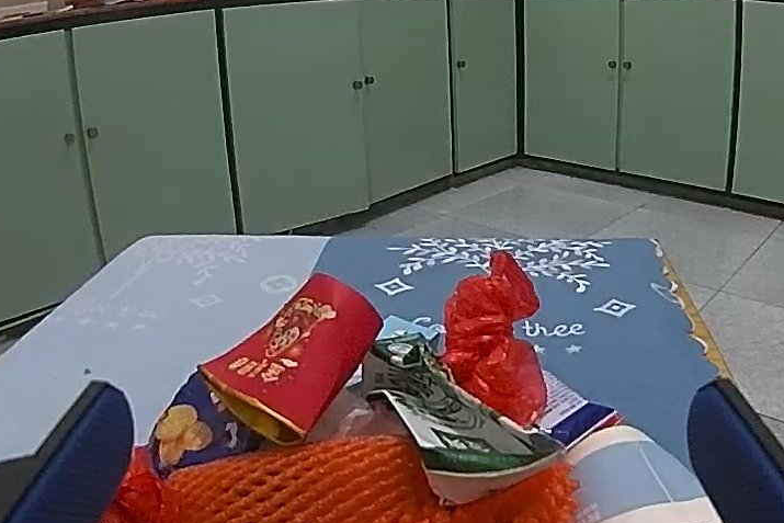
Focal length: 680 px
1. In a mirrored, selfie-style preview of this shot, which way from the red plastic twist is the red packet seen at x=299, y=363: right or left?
Right.
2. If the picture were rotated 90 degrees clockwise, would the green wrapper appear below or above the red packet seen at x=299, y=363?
Below.
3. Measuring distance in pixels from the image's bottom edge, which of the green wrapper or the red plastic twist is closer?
The green wrapper.
